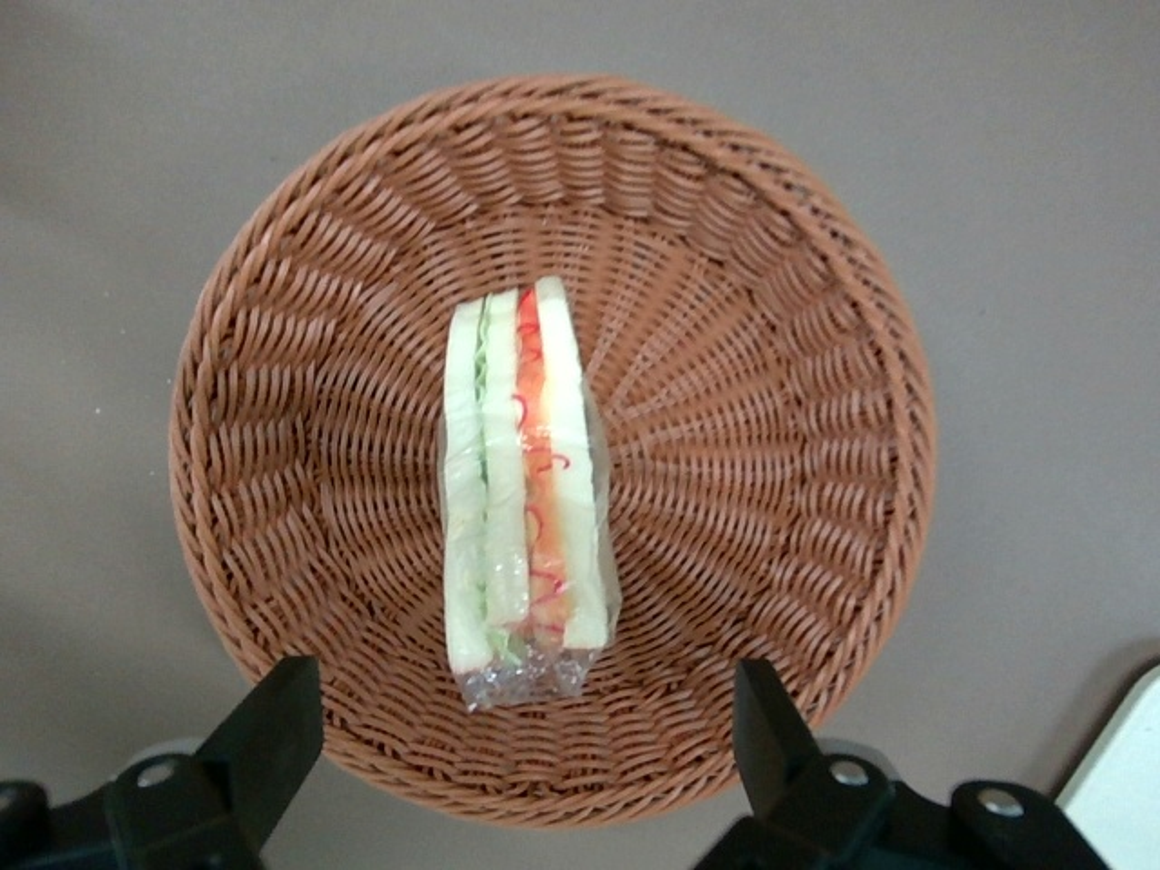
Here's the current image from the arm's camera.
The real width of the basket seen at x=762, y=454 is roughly 291 mm.
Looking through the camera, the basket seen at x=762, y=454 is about 309 mm away.
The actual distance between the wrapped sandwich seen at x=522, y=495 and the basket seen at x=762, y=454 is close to 136 mm.
